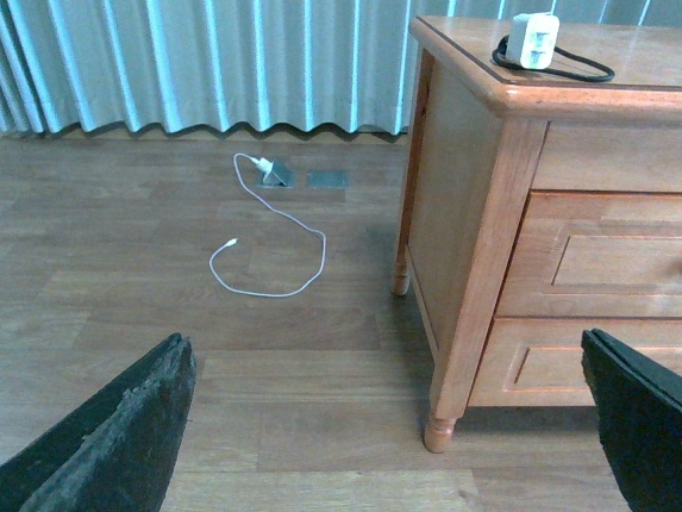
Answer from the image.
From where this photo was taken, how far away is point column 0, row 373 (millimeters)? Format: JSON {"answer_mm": 774}
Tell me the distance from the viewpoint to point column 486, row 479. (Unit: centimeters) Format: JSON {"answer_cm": 64.1}
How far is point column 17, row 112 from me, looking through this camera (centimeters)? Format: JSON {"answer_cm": 162.9}
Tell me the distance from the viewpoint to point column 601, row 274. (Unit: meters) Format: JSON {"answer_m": 0.486}
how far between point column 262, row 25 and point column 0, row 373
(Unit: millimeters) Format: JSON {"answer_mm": 1268}
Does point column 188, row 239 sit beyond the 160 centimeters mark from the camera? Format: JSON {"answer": false}
